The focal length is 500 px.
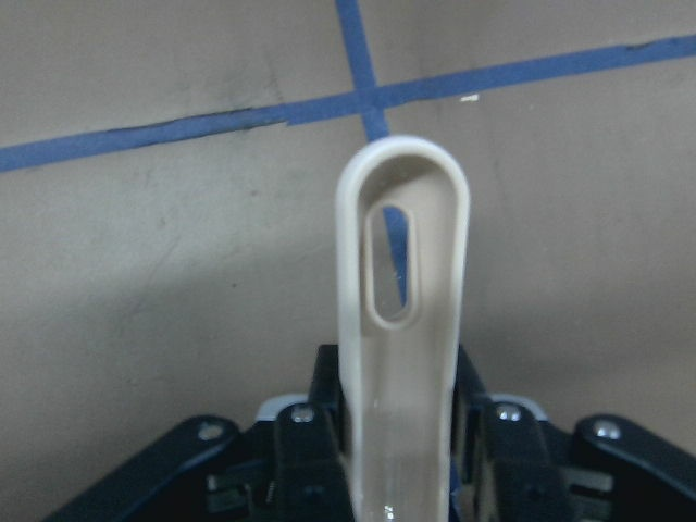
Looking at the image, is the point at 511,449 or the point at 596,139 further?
the point at 596,139

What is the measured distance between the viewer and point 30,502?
0.208m

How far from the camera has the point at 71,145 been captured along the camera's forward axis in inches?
8.54

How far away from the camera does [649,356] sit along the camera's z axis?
0.225 metres

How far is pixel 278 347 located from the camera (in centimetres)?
21.8

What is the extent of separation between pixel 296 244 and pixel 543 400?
129mm

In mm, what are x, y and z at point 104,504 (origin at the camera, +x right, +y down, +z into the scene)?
(-41, 40, 83)

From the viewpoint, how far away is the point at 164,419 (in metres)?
0.213

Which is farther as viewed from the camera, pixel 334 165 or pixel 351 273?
pixel 334 165

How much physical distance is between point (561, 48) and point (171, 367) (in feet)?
0.738

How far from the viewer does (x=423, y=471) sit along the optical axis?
0.152m

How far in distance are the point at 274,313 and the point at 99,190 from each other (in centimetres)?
9.3

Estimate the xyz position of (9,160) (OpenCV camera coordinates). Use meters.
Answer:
(-0.148, -0.043, 0.215)

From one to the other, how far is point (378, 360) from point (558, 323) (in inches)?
4.38

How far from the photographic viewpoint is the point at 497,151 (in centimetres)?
22.6

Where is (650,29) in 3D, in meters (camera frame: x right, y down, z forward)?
(0.139, -0.107, 0.233)

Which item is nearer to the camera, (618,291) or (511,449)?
(511,449)

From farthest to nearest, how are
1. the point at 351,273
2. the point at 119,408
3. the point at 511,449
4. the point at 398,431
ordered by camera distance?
the point at 119,408, the point at 398,431, the point at 351,273, the point at 511,449

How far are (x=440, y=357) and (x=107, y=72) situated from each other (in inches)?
7.53

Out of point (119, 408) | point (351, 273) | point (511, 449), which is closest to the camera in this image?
point (511, 449)

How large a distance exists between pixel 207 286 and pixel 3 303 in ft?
0.282

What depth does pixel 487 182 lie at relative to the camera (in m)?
0.225

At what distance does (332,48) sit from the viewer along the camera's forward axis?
0.227 m
